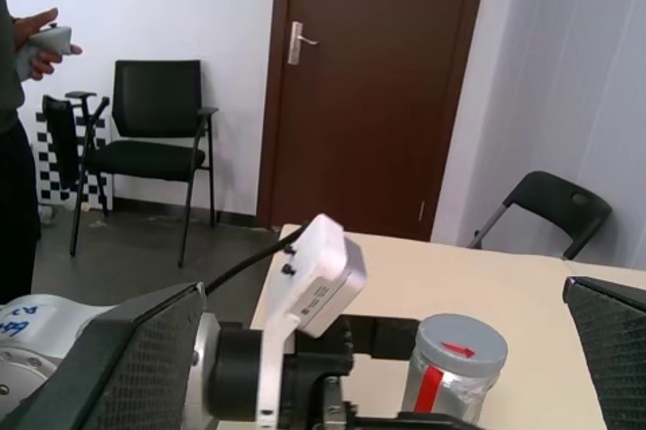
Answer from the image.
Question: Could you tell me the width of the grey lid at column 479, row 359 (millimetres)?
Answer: 50 mm

